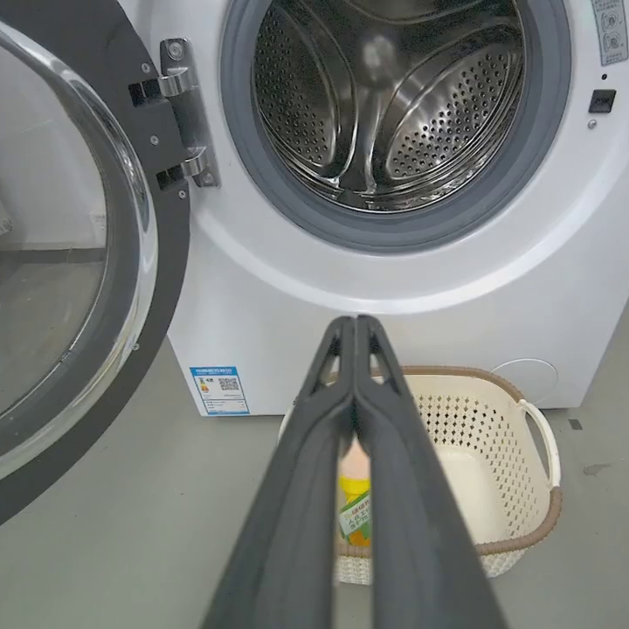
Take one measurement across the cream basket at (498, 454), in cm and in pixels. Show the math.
Real span ~ 22.9 cm
Endpoints: (463, 368), (536, 543)
Span in pixels = sqrt((536 - 463)**2 + (543 - 368)**2) = 190 px
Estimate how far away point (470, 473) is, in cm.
62.1
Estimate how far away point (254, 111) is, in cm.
41.9
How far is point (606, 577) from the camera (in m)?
0.517
